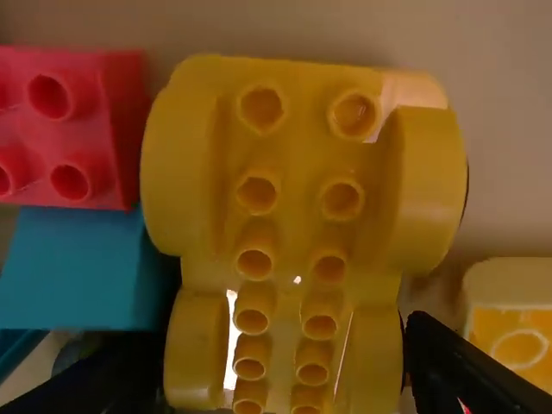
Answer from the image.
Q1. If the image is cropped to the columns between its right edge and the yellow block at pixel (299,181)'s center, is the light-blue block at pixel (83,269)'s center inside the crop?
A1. No

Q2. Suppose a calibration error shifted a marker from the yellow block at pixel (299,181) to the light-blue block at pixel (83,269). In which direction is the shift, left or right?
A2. Left

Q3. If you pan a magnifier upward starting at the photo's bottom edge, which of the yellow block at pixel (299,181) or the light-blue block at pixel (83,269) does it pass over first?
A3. The light-blue block

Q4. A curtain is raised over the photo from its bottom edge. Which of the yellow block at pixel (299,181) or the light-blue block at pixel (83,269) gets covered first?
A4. The light-blue block

